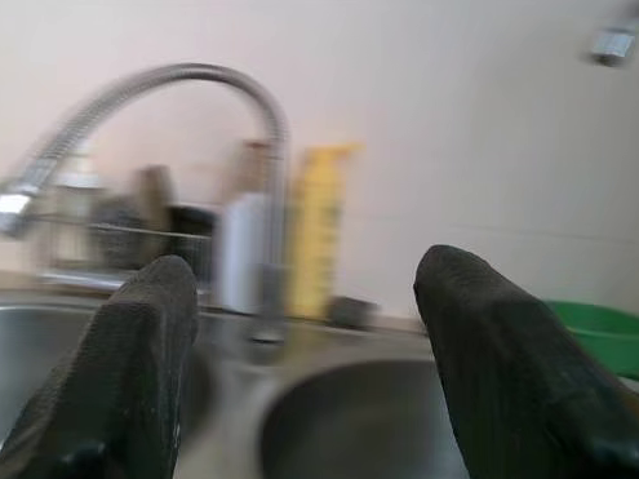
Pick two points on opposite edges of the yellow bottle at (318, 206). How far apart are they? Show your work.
Real size ≈ 19.0 cm
Opposite edges: (299, 315), (330, 146)
Apparent size = √((330 - 299)² + (315 - 146)²) = 172 px
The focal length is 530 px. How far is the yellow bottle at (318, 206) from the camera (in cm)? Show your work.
Distance from the camera = focal length · real size / apparent size = 530 · 19.0 / 172 = 58.5 cm
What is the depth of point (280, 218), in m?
0.514
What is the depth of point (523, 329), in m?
0.068
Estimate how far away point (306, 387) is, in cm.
45.6
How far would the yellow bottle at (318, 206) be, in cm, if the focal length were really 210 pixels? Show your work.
Distance from the camera = focal length · real size / apparent size = 210 · 19.0 / 172 = 23.2 cm
